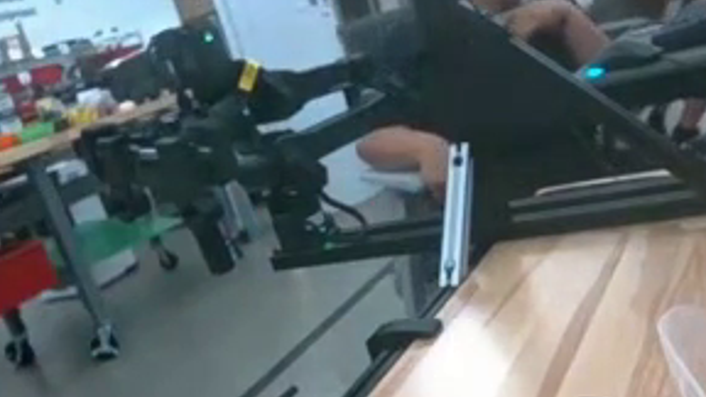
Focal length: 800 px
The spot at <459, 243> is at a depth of 75.9 centimetres.
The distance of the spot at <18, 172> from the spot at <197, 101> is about 311.9 centimetres.
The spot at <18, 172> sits 366.6 centimetres from the camera.
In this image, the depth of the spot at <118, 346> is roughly 371.1 centimetres.
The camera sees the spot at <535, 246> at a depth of 77.5 centimetres.
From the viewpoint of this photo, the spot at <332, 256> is 93.2 centimetres away.
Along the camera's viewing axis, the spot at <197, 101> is 84.2 centimetres out.
